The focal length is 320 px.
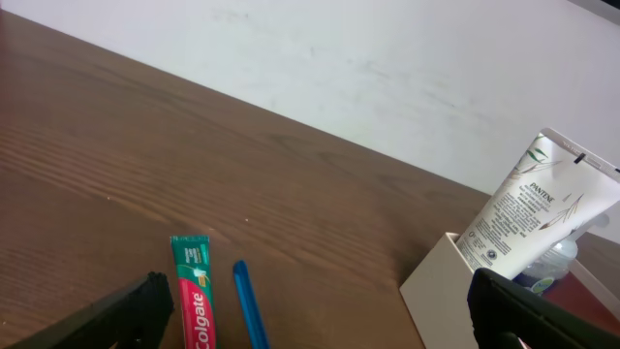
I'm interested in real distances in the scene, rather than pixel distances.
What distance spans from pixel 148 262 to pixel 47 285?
67 millimetres

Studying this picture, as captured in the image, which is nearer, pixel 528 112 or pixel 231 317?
pixel 231 317

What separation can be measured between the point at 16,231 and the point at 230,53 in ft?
1.372

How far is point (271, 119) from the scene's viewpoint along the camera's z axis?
0.581 meters

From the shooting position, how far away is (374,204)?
0.477 m

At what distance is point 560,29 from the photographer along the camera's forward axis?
1.682 feet

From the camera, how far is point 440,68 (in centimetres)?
55.4

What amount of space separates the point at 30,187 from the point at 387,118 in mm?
528

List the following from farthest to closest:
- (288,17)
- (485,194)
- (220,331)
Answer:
(485,194) → (288,17) → (220,331)

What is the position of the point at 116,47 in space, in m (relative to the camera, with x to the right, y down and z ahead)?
(-0.356, -0.233, 0.565)

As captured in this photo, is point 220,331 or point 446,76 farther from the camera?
point 446,76

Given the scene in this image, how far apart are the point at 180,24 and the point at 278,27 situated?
17.1 cm

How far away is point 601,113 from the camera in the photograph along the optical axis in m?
0.578

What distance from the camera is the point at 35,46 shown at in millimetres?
484

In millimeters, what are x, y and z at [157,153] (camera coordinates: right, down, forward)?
(-192, -27, 387)

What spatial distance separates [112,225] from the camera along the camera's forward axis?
11.17 inches

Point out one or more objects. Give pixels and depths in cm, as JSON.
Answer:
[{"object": "container wall", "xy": [438, 297], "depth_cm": 30.2}, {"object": "tube", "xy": [528, 215], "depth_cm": 26.0}]

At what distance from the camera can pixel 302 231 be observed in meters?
0.371
